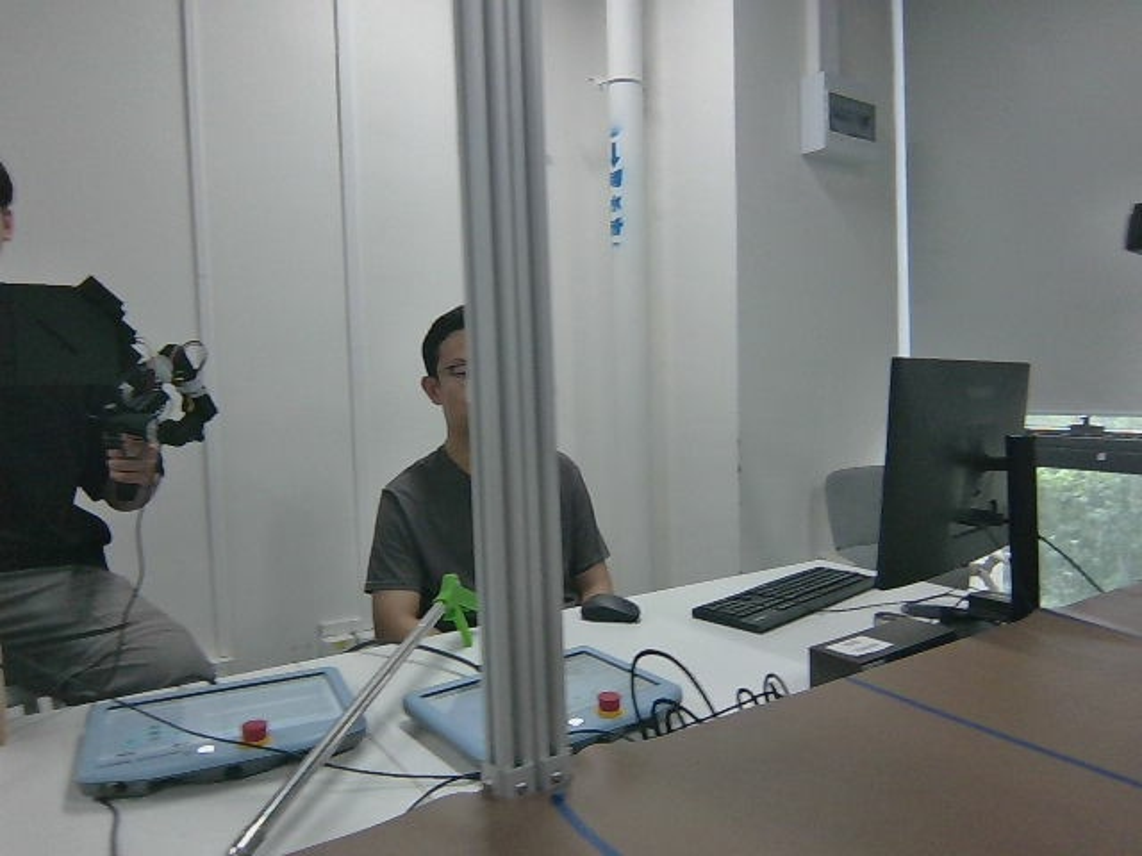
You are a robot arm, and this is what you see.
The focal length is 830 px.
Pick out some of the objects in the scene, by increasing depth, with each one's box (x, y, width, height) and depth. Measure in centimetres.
1. aluminum extrusion post: [453, 0, 116, 797]; 60.8 cm
2. black power adapter box: [808, 617, 148, 70]; 104.6 cm
3. black computer monitor: [876, 358, 154, 230]; 111.8 cm
4. black power adapter box: [967, 590, 45, 32]; 115.6 cm
5. black computer mouse: [580, 594, 61, 28]; 134.3 cm
6. black keyboard: [692, 567, 182, 66]; 136.3 cm
7. white electrical box: [801, 71, 79, 89]; 245.7 cm

